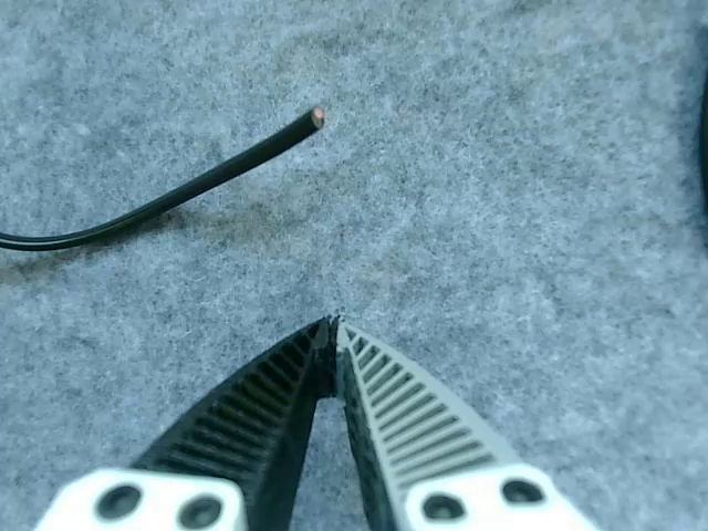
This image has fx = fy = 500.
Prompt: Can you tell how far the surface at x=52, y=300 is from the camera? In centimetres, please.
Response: Roughly 14.7 centimetres.

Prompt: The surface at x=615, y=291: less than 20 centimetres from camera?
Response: Yes.

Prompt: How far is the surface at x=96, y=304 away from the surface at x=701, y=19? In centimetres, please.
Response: Roughly 17.1 centimetres.

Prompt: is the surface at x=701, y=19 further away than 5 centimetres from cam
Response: Yes.

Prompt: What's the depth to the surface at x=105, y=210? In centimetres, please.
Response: Roughly 14.4 centimetres.

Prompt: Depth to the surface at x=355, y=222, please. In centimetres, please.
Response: Roughly 12.9 centimetres.

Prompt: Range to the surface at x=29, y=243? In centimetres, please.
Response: Roughly 14.5 centimetres.

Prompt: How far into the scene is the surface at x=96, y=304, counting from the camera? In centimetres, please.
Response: Roughly 14.4 centimetres.

